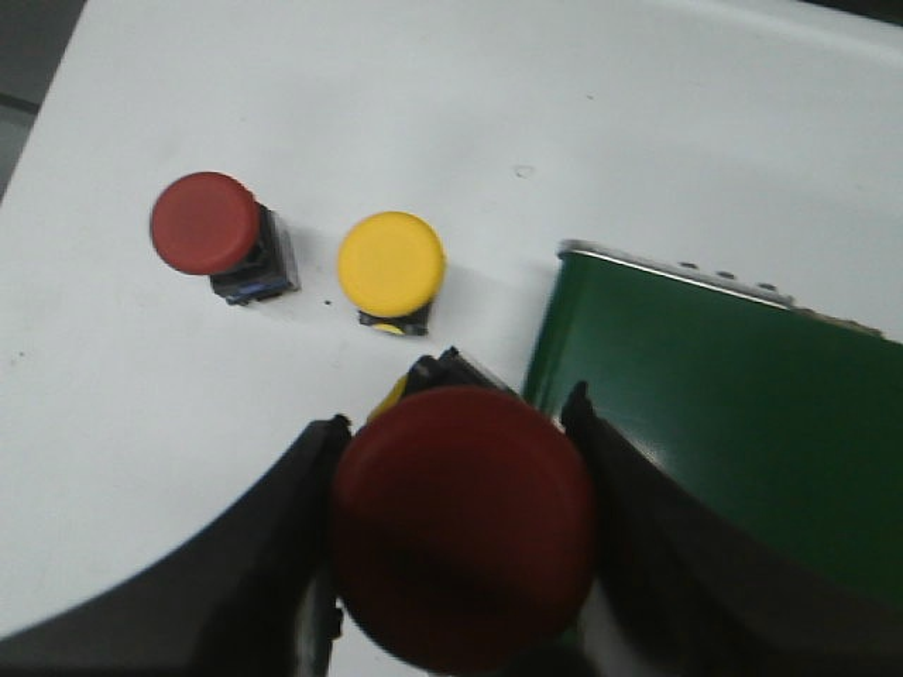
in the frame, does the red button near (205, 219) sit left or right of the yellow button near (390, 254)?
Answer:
left
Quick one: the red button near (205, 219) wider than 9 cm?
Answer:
no
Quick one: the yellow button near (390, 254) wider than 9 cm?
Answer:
no
